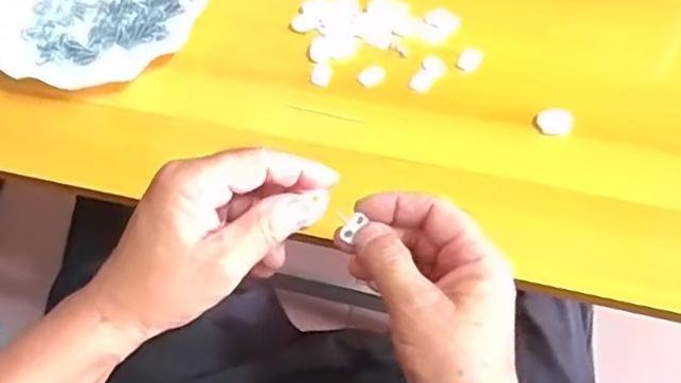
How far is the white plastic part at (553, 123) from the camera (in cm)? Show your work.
Endpoints: (533, 122), (573, 122)
Actual span ≈ 2.9 cm
Span in the image = 573 − 533 = 40 px
Focal length ≈ 660 px
Distance from the camera = focal length × actual span ÷ span in the image = 660 × 2.9 ÷ 40 = 47.9 cm
